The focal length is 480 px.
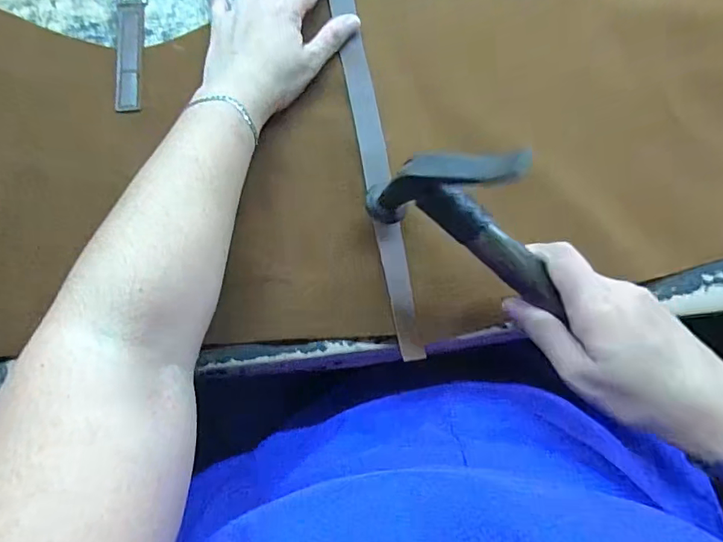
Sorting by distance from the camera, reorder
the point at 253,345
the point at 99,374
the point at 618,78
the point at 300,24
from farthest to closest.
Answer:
1. the point at 618,78
2. the point at 300,24
3. the point at 253,345
4. the point at 99,374

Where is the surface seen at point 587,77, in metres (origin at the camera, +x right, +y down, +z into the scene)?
(0.180, -0.156, 0.415)

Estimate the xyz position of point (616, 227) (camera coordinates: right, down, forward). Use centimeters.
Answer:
(18.8, -3.2, 38.6)

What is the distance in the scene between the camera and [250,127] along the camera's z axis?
0.33 meters

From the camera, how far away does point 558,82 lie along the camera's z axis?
41.2 centimetres

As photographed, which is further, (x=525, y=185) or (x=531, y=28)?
(x=531, y=28)

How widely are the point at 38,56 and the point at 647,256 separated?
0.51 metres

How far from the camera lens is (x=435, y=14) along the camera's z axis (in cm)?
41.1

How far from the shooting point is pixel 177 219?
0.25m

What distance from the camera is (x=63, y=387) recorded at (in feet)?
0.60

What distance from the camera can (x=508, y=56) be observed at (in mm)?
413

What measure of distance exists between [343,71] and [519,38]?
14.9 cm

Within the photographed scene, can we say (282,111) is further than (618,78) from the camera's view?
No

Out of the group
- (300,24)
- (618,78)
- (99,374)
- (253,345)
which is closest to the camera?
(99,374)

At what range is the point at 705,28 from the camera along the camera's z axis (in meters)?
0.42

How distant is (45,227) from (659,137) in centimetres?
48.1

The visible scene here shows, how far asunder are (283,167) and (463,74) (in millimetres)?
166

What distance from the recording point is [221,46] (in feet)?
1.17

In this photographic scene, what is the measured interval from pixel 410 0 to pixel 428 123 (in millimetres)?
110

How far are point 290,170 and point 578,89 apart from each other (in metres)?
0.24

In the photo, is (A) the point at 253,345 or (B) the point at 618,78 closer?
(A) the point at 253,345

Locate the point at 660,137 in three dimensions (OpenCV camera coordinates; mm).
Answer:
(229, -103, 404)

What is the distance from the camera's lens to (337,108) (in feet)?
1.25
